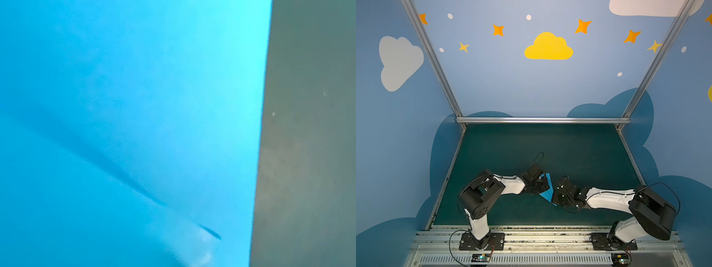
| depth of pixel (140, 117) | 6 cm |
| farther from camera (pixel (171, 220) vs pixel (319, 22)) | pixel (319, 22) |
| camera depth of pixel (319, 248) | 14 cm |
